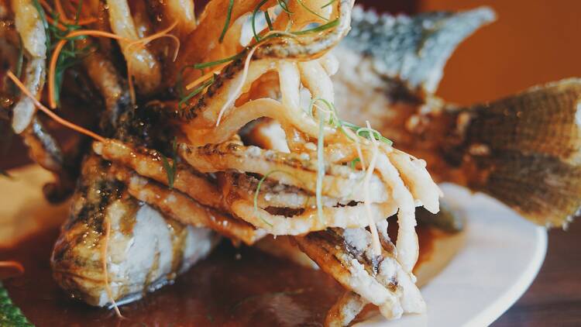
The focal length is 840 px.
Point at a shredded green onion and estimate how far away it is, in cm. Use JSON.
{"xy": [320, 170], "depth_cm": 31.2}
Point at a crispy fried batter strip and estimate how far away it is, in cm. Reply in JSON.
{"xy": [283, 163], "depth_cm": 31.8}
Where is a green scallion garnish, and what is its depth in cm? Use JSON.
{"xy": [173, 166], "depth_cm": 35.9}
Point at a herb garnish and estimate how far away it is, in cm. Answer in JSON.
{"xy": [259, 191], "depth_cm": 32.7}
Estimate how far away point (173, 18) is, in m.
0.373
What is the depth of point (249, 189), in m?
0.330
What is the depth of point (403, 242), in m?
0.328
